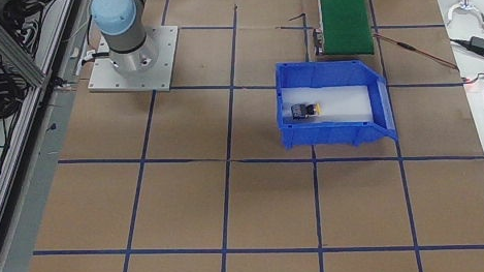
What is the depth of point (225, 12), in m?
1.332
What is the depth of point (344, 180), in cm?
103.1
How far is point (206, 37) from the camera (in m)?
1.277
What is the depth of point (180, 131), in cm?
111.1
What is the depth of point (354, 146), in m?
1.075
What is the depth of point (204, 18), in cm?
132.1
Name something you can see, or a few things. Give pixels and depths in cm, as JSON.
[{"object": "yellow push button", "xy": [298, 111], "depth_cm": 107.3}, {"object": "red black wire pair", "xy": [397, 42], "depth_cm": 125.8}, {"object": "white foam pad right bin", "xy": [339, 104], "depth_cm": 109.8}]
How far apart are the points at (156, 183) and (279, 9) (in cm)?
71.6
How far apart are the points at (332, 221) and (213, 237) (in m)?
0.307
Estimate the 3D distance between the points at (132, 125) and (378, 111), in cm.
71.2
